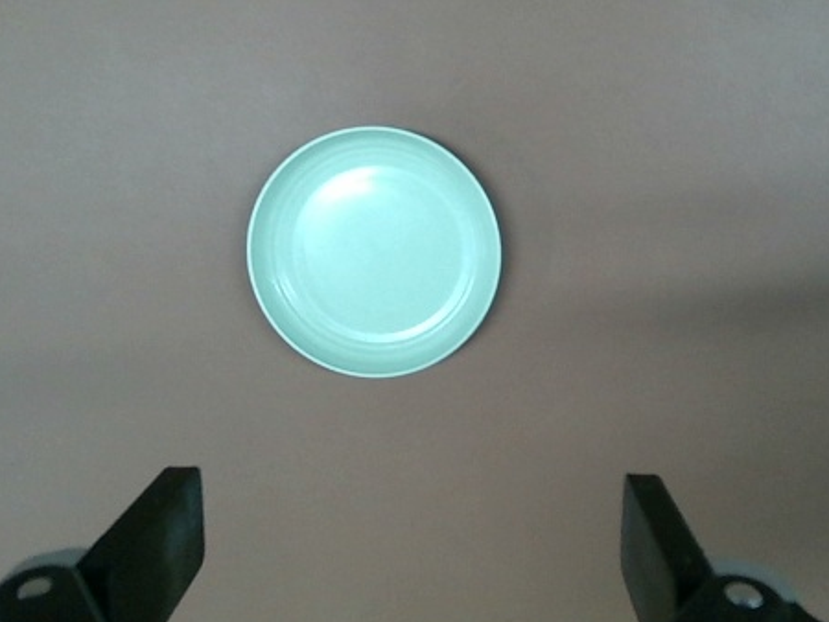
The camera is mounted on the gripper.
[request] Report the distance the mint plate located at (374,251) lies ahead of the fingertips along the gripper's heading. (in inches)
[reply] 16.4 in
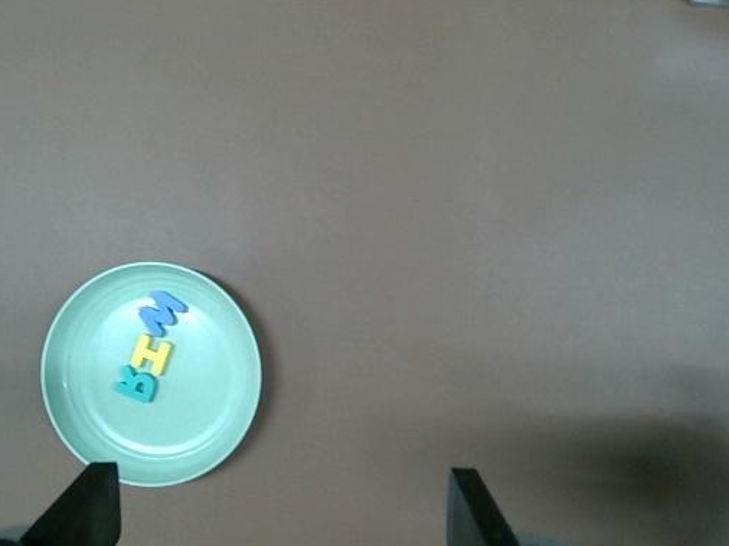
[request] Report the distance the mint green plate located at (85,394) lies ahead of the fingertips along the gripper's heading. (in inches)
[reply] 13.6 in
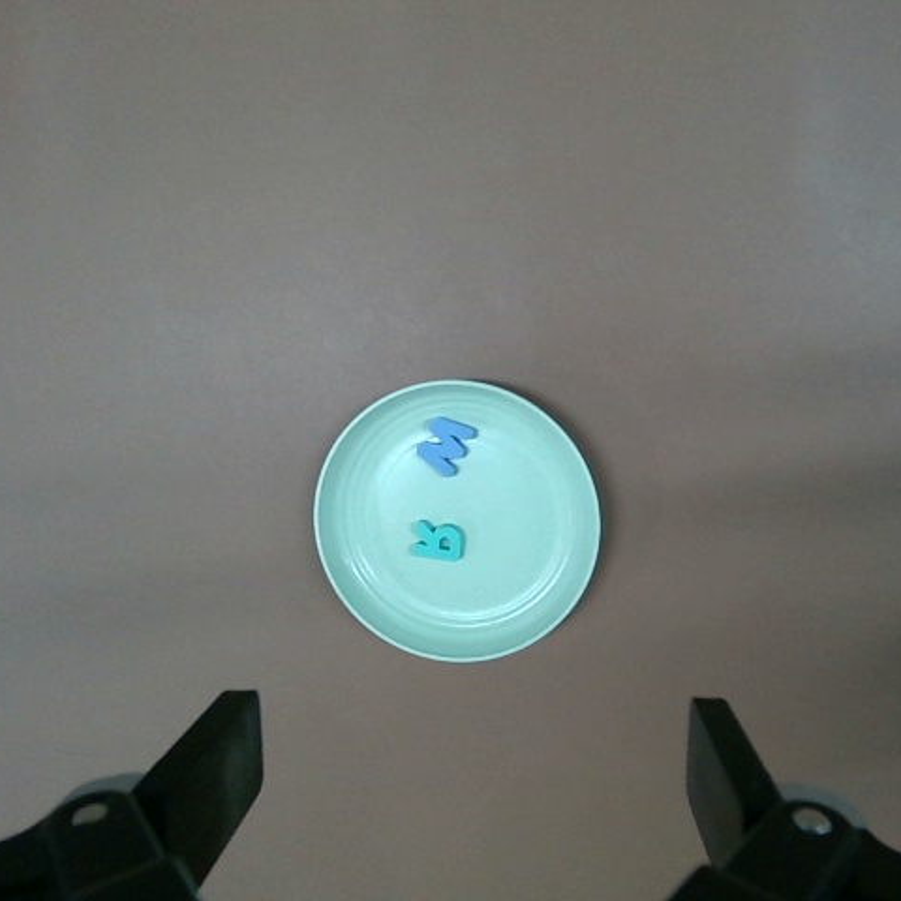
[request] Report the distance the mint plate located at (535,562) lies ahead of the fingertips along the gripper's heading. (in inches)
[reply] 13.8 in
